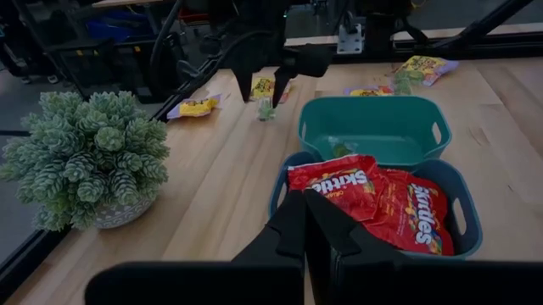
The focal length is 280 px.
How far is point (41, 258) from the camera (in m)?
0.29
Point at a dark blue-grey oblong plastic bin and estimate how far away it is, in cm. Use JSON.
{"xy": [433, 169], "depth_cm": 24.9}
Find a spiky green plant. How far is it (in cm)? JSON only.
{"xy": [86, 165], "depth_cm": 23.2}
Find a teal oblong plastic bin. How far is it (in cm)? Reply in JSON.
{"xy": [385, 123], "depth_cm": 35.1}
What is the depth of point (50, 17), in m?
2.98
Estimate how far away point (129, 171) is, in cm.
24.9
